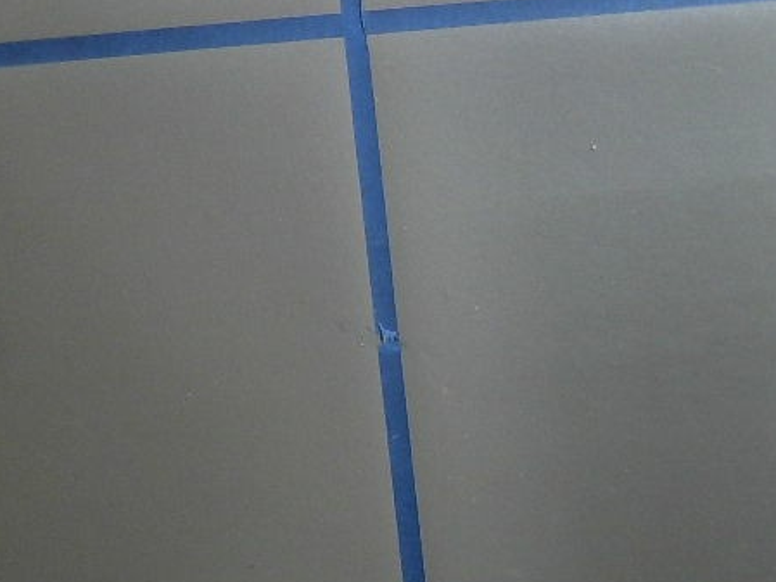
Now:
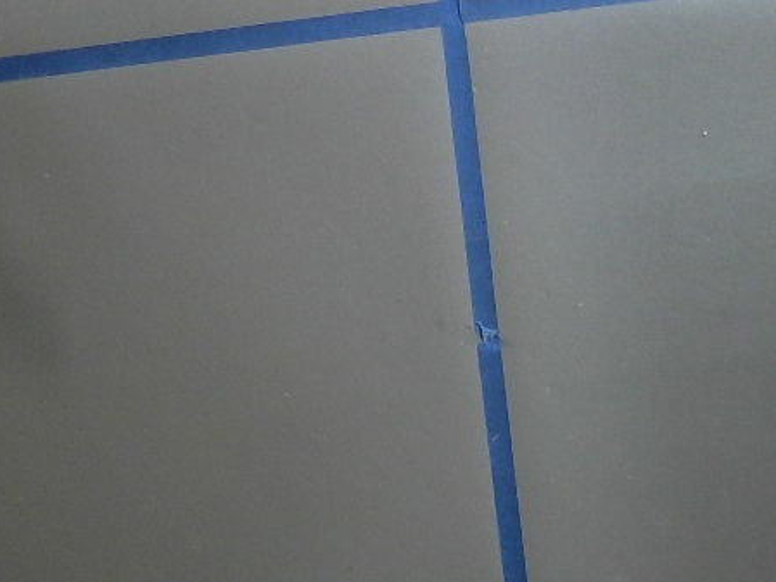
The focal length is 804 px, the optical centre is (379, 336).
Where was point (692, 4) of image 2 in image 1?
[582, 25]
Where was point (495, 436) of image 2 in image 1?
[394, 434]
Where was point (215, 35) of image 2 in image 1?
[120, 37]
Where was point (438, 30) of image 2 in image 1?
[341, 40]
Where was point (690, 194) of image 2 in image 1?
[580, 204]
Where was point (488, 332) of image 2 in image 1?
[388, 334]
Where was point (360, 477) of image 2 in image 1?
[262, 475]
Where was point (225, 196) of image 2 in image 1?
[129, 196]
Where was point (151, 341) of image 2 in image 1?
[52, 339]
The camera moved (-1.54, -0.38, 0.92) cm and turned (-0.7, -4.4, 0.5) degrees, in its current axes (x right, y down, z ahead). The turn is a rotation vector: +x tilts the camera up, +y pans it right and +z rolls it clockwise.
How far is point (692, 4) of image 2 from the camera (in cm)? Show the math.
Same point in image 1: (582, 25)
Lens distortion: small
Corrected for the turn = (582, 25) rotated by (0.7, 4.4, -0.5) degrees = (647, 4)
Parallax in x = 647 − 692 = -45 px
Pixels from centre = 647 − 379 = 268 px
Depth = (focal length × move right − pixels from centre × move ahead) ÷ parallax = (804 × (-1.54) − 268 × 0.92) ÷ (-45) = (-1238.16 − 246.56) ÷ (-45) = -1484.72 ÷ (-45) = 33.0 cm
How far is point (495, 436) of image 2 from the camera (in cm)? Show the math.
Same point in image 1: (394, 434)
Lens distortion: small
Corrected for the turn = (394, 434) rotated by (0.7, 4.4, -0.5) degrees = (457, 424)
Parallax in x = 457 − 495 = -38 px
Pixels from centre = 457 − 379 = 78 px
Depth = (focal length × move right − pixels from centre × move ahead) ÷ parallax = (804 × (-1.54) − 78 × 0.92) ÷ (-38) = (-1238.16 − 71.76) ÷ (-38) = -1309.92 ÷ (-38) = 34.5 cm
